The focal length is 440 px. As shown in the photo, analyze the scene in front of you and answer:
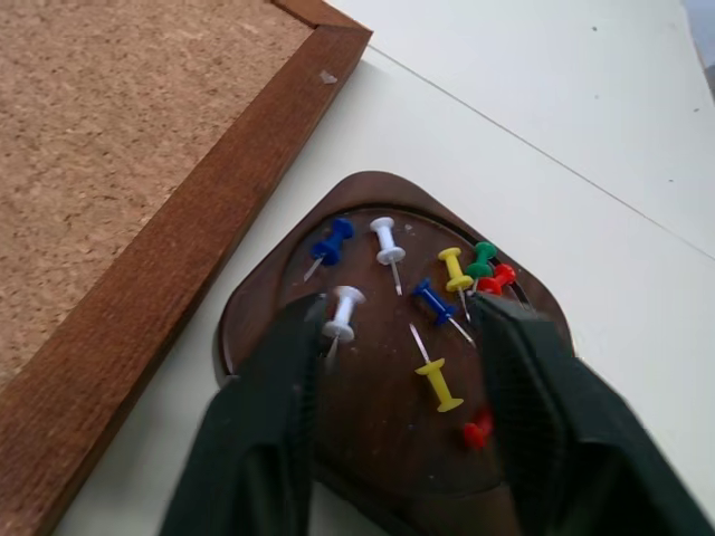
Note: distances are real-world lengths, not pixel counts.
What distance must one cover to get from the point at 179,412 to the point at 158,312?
0.077ft

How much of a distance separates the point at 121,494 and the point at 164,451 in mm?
10

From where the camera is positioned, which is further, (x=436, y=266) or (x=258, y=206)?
(x=436, y=266)

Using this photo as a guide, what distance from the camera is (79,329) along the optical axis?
8.5cm

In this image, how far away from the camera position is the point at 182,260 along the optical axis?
10.0cm

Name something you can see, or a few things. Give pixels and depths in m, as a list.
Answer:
- tray [268,303]: 0.100 m

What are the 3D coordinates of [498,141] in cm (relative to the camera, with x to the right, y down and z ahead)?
(6.7, -5.9, 20.1)

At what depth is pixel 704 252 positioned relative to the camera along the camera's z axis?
0.759ft

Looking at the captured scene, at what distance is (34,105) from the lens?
0.11 metres

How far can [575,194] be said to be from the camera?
0.680 feet

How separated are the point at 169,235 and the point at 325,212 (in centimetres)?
4.4

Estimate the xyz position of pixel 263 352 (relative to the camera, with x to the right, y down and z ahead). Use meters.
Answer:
(-0.014, 0.013, 0.068)

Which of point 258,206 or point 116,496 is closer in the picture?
point 116,496

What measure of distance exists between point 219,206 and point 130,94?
42 mm

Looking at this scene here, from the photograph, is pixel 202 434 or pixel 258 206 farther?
pixel 258 206

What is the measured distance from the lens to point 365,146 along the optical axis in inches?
6.33

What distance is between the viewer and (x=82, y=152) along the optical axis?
4.13 inches

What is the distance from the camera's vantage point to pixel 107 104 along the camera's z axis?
0.375ft
